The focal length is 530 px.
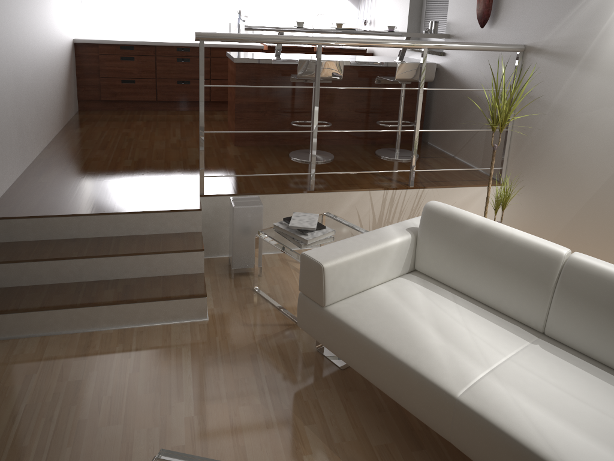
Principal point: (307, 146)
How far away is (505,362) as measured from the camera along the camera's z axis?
6.51 ft

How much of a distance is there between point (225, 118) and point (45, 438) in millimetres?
4156

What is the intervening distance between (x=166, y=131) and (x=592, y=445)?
4.36m

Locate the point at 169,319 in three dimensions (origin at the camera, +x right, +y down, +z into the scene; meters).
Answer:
(-0.73, 0.93, 2.81)

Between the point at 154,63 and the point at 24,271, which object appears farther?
the point at 154,63

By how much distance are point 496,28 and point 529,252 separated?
2.36m

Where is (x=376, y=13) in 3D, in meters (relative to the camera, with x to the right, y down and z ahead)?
(0.86, -1.65, 6.51)

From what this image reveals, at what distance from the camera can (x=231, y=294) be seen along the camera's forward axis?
3129 millimetres

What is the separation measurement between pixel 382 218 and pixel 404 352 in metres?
1.83

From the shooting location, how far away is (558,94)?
3.45m

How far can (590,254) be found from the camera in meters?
3.21

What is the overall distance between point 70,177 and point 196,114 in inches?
97.8

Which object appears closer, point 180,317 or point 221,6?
point 180,317

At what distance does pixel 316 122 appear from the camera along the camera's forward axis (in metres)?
3.54

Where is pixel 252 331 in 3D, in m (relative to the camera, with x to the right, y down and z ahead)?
(-0.29, 0.98, 2.78)

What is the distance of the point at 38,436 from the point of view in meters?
2.04

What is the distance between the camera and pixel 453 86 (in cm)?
475

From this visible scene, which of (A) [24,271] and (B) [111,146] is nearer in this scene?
(A) [24,271]

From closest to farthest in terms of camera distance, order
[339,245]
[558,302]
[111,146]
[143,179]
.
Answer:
[558,302], [339,245], [143,179], [111,146]

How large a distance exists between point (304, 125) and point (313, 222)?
1598 mm

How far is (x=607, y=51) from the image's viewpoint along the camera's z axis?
10.0 feet

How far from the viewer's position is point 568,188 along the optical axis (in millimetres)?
3377

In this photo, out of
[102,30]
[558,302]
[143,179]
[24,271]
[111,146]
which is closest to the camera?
[558,302]
